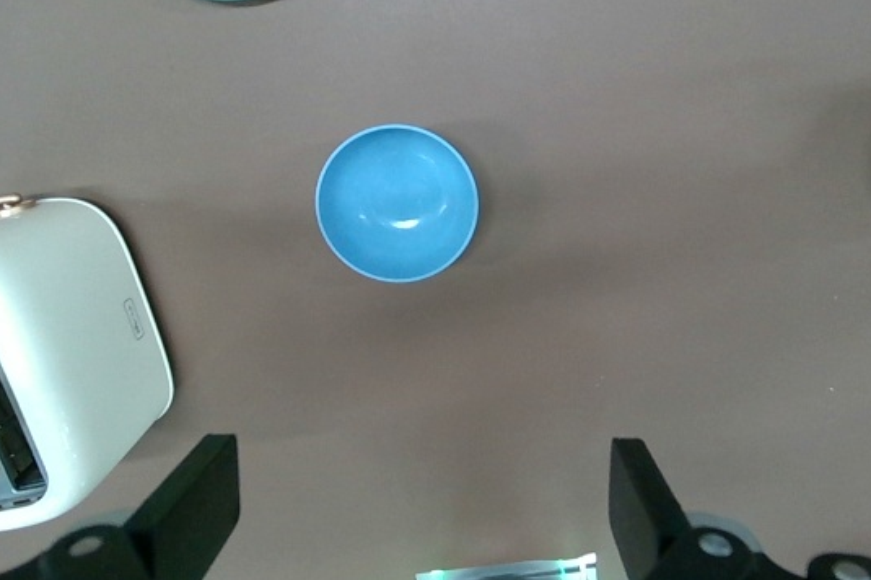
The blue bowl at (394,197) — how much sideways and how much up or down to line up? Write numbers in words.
left by two inches, then up by two inches
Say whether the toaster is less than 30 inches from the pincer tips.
yes
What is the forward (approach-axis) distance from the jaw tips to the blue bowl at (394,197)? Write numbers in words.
sixteen inches
